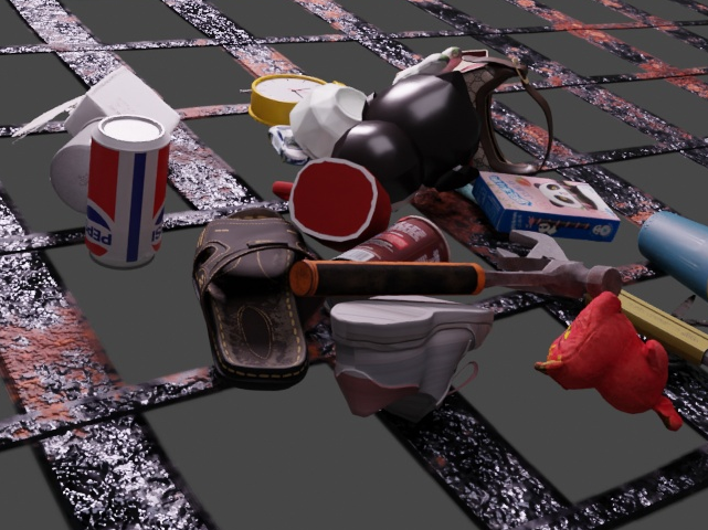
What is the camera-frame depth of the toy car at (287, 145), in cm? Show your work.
Opposite edges: (273, 125), (301, 165)
True size across the line of sight ≈ 5.9 cm
Size in pixels = √((301 − 273)² + (165 − 125)²) = 49 px
Focal length ≈ 1010 px
Distance = focal length × true size ÷ size in pixels = 1010 × 5.9 ÷ 49 = 121.6 cm
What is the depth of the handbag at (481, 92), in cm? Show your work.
Opposite edges: (487, 50), (529, 175)
True size across the line of sight ≈ 16.0 cm
Size in pixels = √((529 − 487)² + (175 − 50)²) = 132 px
Distance = focal length × true size ÷ size in pixels = 1010 × 16.0 ÷ 132 = 122.4 cm
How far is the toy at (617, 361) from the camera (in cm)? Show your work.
Opposite edges: (567, 326), (680, 428)
True size across the line of sight ≈ 13.1 cm
Size in pixels = √((680 − 567)² + (428 − 326)²) = 152 px
Distance = focal length × true size ÷ size in pixels = 1010 × 13.1 ÷ 152 = 87.0 cm
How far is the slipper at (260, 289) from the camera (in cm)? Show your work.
Opposite edges: (256, 208), (256, 389)
True size across the line of sight ≈ 16.1 cm
Size in pixels = 389 − 208 = 181 px
Distance = focal length × true size ÷ size in pixels = 1010 × 16.1 ÷ 181 = 89.8 cm
